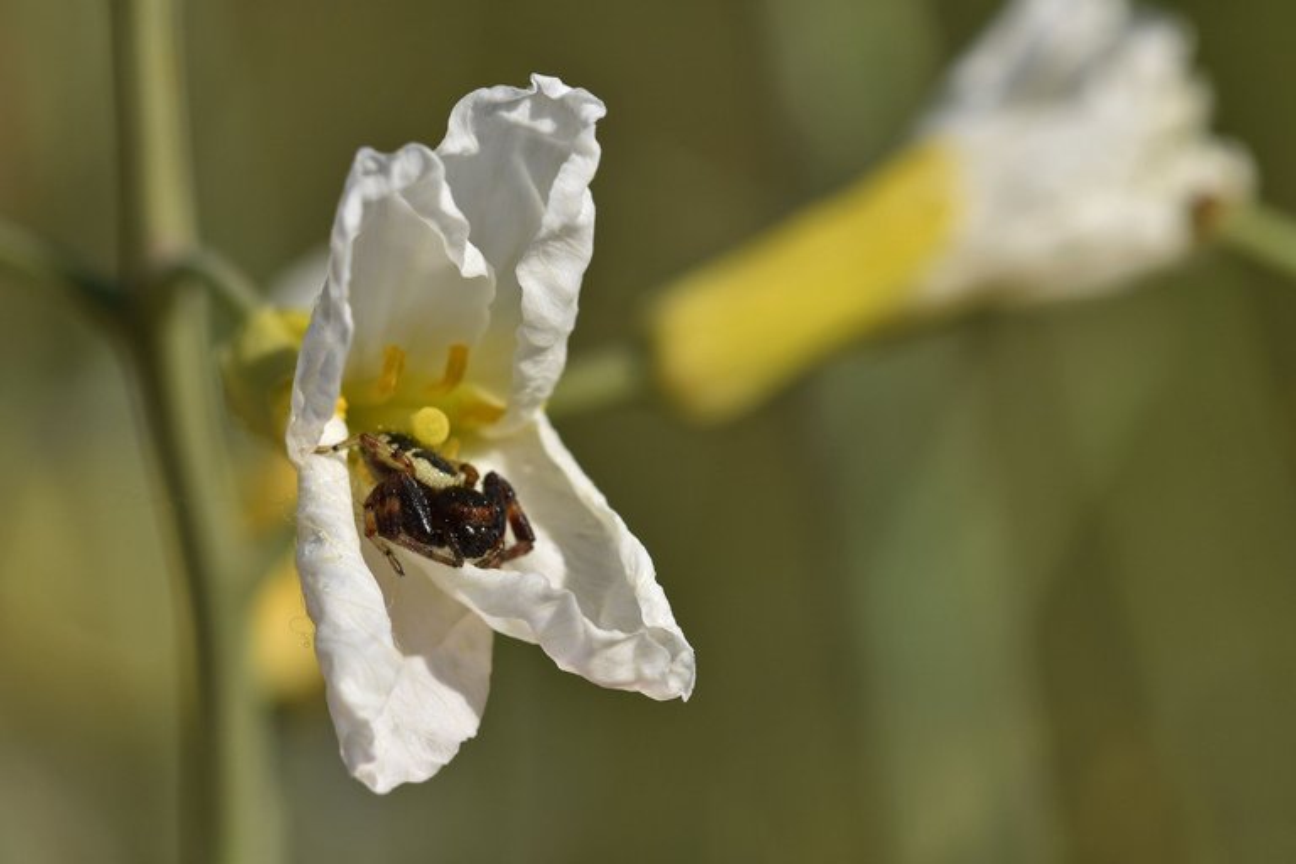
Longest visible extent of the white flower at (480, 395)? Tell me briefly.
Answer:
Estimated 1.8 centimeters.
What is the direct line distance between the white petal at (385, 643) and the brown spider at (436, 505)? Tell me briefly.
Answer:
~0.5 centimeters
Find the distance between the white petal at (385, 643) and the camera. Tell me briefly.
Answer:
Around 7.5 centimeters.
